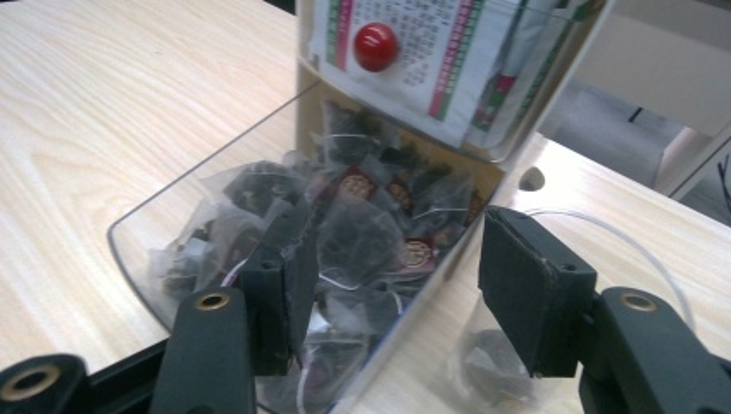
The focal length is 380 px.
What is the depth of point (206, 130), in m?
0.308
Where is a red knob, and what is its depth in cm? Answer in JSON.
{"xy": [376, 42], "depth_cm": 13.6}
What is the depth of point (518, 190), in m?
0.318
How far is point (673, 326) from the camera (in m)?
0.059
